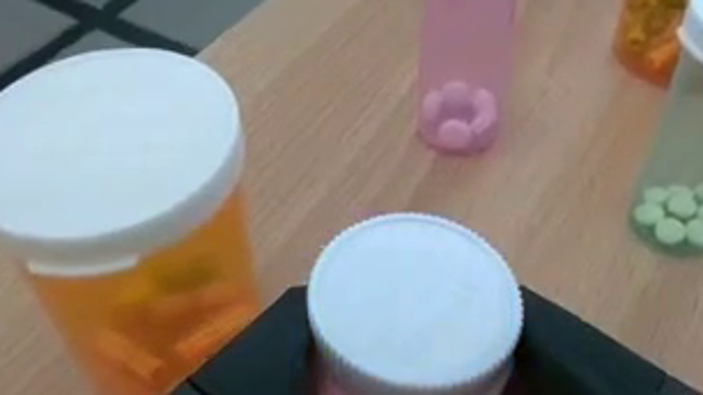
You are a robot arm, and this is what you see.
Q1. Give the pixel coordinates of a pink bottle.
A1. 410,373

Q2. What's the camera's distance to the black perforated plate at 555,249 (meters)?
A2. Black perforated plate not found

